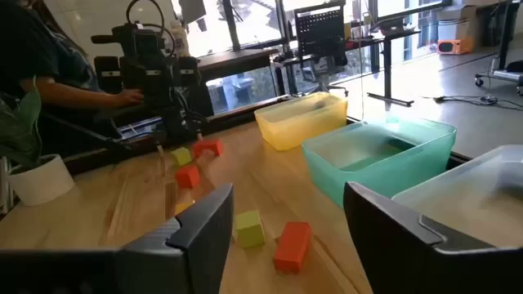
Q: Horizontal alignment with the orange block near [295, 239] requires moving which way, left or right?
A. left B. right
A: B. right
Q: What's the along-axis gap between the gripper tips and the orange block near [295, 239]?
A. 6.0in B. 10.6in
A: A. 6.0in
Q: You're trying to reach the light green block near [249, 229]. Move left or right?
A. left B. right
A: A. left
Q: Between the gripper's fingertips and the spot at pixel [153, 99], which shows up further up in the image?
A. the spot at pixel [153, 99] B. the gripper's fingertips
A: A. the spot at pixel [153, 99]
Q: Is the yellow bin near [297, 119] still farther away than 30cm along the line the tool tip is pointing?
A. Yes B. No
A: A. Yes
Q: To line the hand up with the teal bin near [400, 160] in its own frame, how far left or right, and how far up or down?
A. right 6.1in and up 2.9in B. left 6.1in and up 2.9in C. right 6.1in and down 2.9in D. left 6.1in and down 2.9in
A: C. right 6.1in and down 2.9in
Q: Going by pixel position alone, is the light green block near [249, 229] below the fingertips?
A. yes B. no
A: A. yes
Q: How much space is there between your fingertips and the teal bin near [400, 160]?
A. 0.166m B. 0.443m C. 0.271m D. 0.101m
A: C. 0.271m
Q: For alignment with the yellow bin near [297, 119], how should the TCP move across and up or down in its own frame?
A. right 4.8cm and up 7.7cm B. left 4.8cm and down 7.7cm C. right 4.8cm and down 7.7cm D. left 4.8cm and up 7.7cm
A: C. right 4.8cm and down 7.7cm
